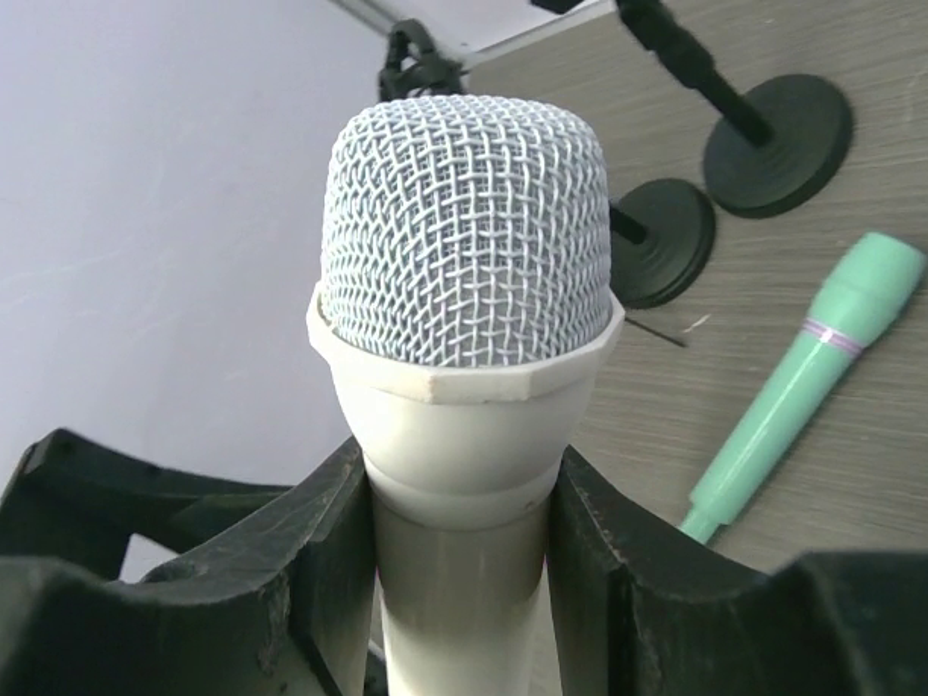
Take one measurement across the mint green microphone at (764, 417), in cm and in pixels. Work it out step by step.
True span ≈ 21.2 cm
Edges: (685, 517), (904, 244)
Apparent span = sqrt((904 - 685)^2 + (517 - 244)^2) = 350 px
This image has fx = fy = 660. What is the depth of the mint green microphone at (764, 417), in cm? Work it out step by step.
Distance from the camera = focal length * true span / apparent span = 660 * 21.2 / 350 = 40.0 cm
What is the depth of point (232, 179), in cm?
76.5
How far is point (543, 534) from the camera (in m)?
0.122
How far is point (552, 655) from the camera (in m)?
0.525
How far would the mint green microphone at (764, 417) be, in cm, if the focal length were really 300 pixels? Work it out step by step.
Distance from the camera = focal length * true span / apparent span = 300 * 21.2 / 350 = 18.2 cm
